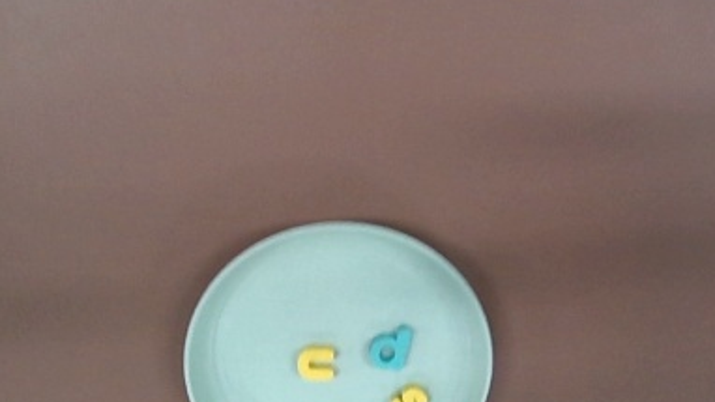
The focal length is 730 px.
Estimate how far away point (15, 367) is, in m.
0.480
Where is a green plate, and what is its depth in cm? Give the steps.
Location: (339, 341)
Endpoints: (186, 360), (491, 360)
Size in pixels = 491 - 186 = 305 px
Physical size ~ 19.7 cm
Depth = focal length * physical size / size in pixels = 730 * 19.7 / 305 = 47.2 cm
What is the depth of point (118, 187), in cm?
45.1
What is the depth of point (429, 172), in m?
0.461
